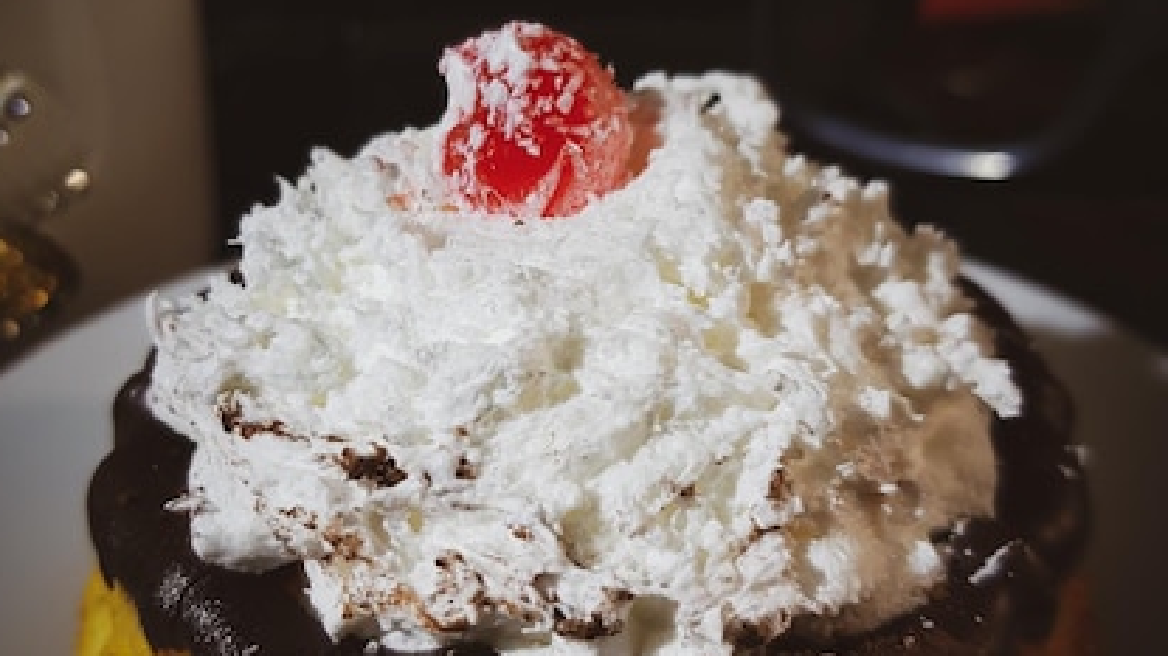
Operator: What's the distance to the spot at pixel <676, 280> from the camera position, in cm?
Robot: 27.7 centimetres
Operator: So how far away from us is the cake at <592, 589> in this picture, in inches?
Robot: 10.1 inches
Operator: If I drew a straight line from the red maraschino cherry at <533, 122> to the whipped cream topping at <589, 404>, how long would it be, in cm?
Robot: 3.3 centimetres
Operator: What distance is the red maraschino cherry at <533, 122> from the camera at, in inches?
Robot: 11.1 inches
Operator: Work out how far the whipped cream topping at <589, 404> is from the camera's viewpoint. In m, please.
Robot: 0.265 metres
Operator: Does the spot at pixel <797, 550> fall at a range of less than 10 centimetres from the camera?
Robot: Nope
